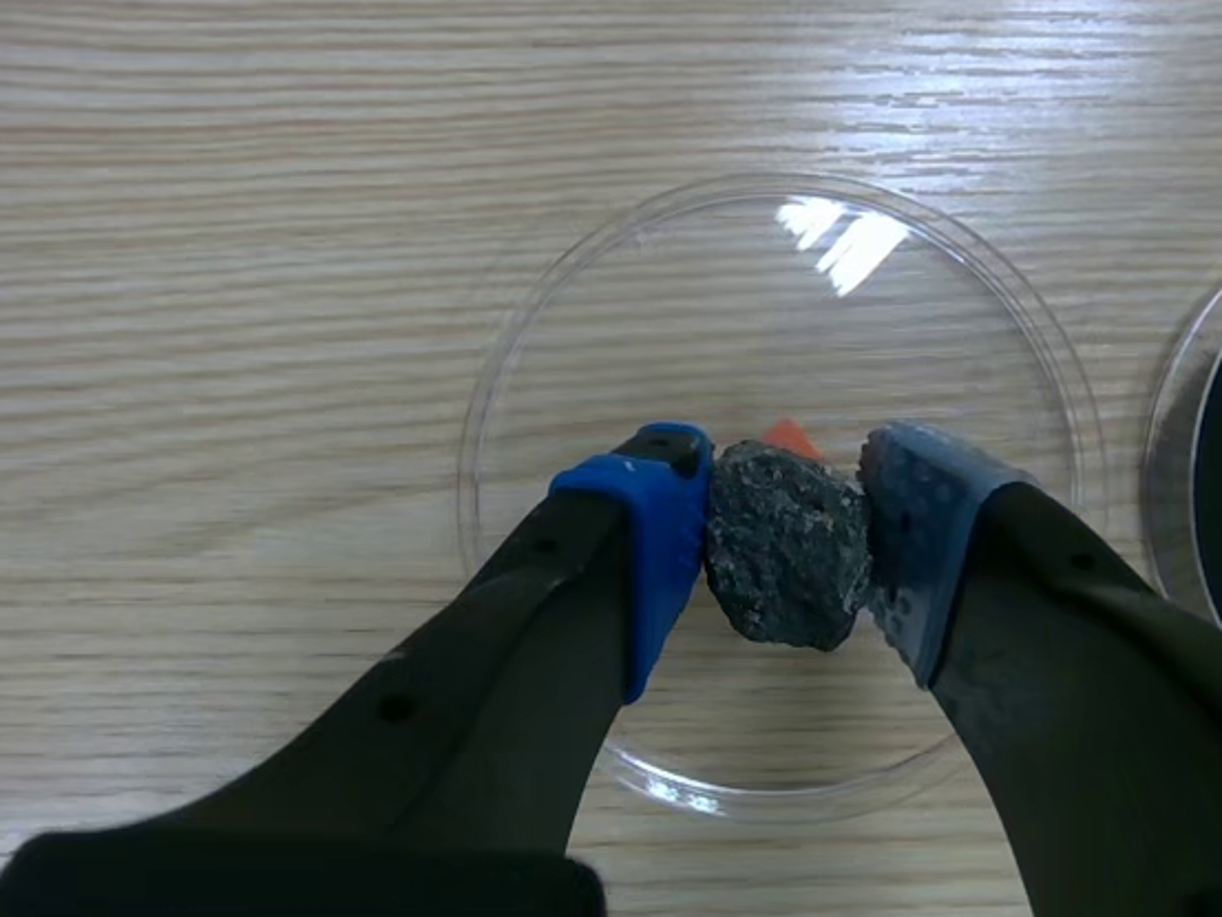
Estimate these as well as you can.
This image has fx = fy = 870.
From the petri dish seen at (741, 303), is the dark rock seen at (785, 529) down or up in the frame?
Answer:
Down
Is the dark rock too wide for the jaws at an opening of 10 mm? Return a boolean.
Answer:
True
